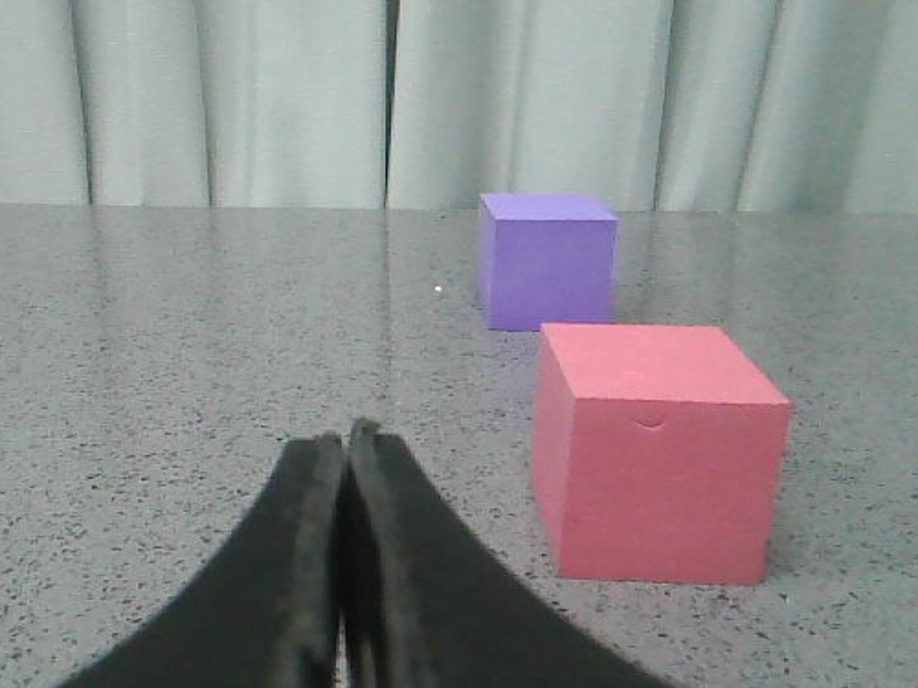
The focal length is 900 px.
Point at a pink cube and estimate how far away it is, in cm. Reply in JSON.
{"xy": [658, 421], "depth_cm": 25.3}
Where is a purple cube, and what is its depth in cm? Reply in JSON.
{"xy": [548, 244], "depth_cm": 45.3}
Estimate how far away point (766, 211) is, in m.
0.720
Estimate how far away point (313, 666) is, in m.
0.072
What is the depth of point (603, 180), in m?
0.713
